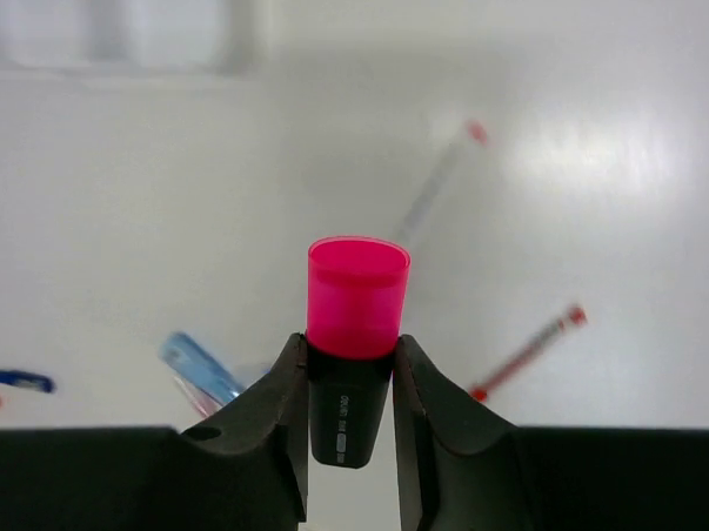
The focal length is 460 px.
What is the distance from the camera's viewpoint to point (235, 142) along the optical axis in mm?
317

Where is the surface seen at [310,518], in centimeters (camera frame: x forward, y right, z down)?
(39.2, -3.8, 21.8)

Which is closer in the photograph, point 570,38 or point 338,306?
point 338,306

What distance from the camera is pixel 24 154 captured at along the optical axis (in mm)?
365

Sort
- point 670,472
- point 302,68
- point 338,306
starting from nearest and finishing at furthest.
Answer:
point 670,472 < point 338,306 < point 302,68

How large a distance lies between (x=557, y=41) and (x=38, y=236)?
1.337ft

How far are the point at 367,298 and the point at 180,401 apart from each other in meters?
0.33

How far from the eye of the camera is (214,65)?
0.30 m

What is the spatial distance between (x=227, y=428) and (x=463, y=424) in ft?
0.13

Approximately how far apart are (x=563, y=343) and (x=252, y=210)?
228 mm

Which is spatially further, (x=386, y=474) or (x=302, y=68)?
(x=386, y=474)

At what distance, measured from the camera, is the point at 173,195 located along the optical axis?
340 mm

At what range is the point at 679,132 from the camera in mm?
249

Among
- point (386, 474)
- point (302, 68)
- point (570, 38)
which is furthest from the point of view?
point (386, 474)

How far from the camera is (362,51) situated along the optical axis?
0.920ft

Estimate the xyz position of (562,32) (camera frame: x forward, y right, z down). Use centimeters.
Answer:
(25.1, 11.4, -12.8)

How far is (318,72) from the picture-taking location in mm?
290

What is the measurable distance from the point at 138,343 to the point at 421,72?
30.6 cm

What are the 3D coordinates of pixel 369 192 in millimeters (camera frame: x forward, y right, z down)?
(302, 10, -48)

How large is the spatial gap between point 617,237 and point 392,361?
20.6 cm

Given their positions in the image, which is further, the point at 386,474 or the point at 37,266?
the point at 37,266

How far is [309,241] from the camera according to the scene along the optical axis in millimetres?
322

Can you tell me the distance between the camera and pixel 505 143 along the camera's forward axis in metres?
0.27
